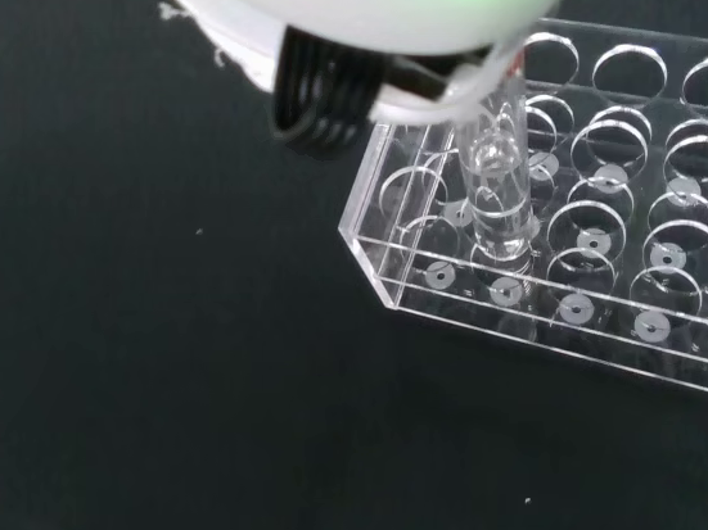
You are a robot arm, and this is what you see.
what depth is the spot at pixel [641, 40] at
30.0cm
At what distance from the camera does the spot at pixel [707, 286] appear?
26.3cm
Estimate the camera's range to the spot at pixel [572, 406].
26.0cm
How much distance separates the camera from the spot at pixel [440, 406]?
26.9cm
